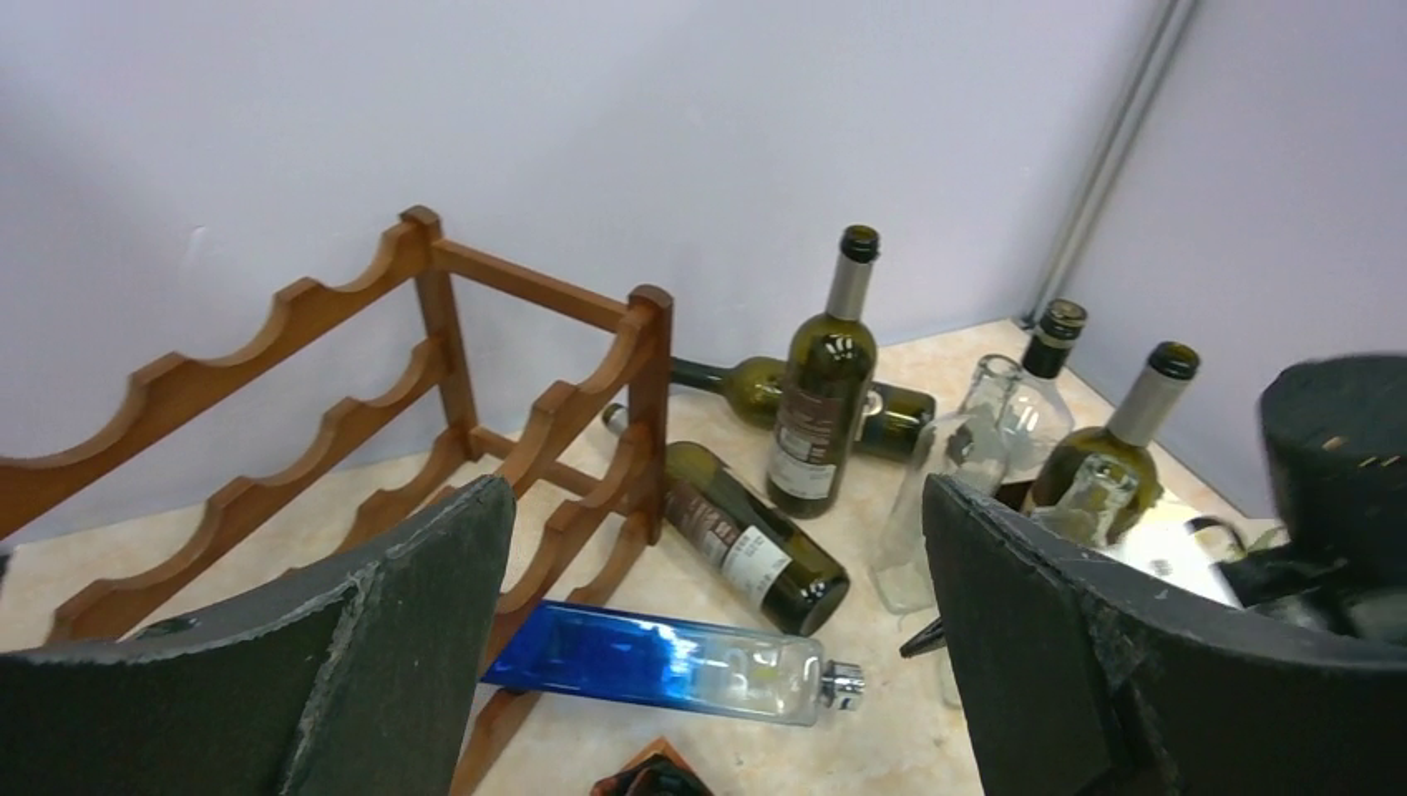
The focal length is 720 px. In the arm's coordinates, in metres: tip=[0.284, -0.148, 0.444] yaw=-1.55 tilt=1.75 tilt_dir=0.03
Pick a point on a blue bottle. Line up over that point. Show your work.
Blue bottle: at (598, 654)
Where the gripper would land: below the picture
Error right in the picture ~ -0.058 m
Error up in the picture ~ 0.168 m
Picture right, in the arm's axes = (cos(yaw), sin(yaw)) = (cos(-1.55), sin(-1.55)) = (0.021, -1.000)
Picture up, in the arm's axes = (-sin(yaw), cos(yaw)) = (1.000, 0.021)
Move = error right * picture right + error up * picture up = -0.058 * (0.021, -1.000) + 0.168 * (1.000, 0.021) = (0.167, 0.062) m
New position = tip + move = (0.284, -0.148) + (0.167, 0.062) = (0.451, -0.086) m
Length of the move = sqrt(0.167**2 + 0.062**2) = 0.178 m
Already lined up (within 0.02 m)? 0.178 >= 0.02, so no
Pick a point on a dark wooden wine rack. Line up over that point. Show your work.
Dark wooden wine rack: at (178, 385)
Where the gripper would land: below the picture
Error right in the picture ~ -0.301 m
Error up in the picture ~ 0.220 m
Picture right, in the arm's axes = (cos(yaw), sin(yaw)) = (cos(-1.55), sin(-1.55)) = (0.021, -1.000)
Picture up, in the arm's axes = (-sin(yaw), cos(yaw)) = (1.000, 0.021)
Move = error right * picture right + error up * picture up = -0.301 * (0.021, -1.000) + 0.220 * (1.000, 0.021) = (0.214, 0.306) m
New position = tip + move = (0.284, -0.148) + (0.214, 0.306) = (0.498, 0.158) m
Length of the move = sqrt(0.214**2 + 0.306**2) = 0.373 m
Already lined up (within 0.02 m)? 0.373 >= 0.02, so no
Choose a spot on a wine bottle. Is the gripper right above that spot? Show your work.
Wine bottle: at (833, 352)
Where the gripper would land: below the picture
Error right in the picture ~ 0.112 m
Error up in the picture ~ 0.369 m
Picture right, in the arm's axes = (cos(yaw), sin(yaw)) = (cos(-1.55), sin(-1.55)) = (0.021, -1.000)
Picture up, in the arm's axes = (-sin(yaw), cos(yaw)) = (1.000, 0.021)
Move = error right * picture right + error up * picture up = 0.112 * (0.021, -1.000) + 0.369 * (1.000, 0.021) = (0.371, -0.104) m
New position = tip + move = (0.284, -0.148) + (0.371, -0.104) = (0.655, -0.252) m
Length of the move = sqrt(0.371**2 + (-0.104)**2) = 0.385 m
Lined up (within 0.02 m)? 0.385 >= 0.02, so no
